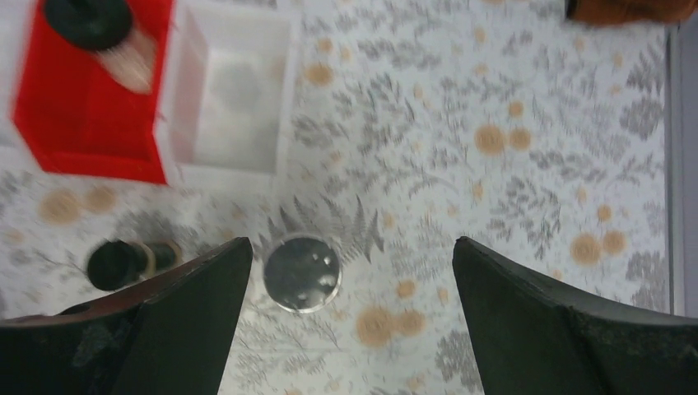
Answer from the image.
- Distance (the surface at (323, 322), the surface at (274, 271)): 17.2 centimetres
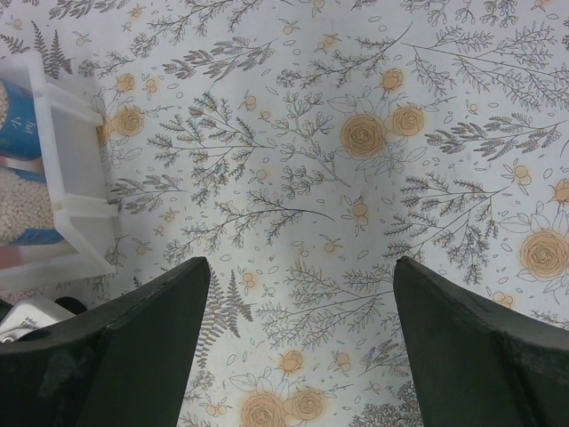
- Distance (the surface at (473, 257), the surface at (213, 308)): 23.4 centimetres
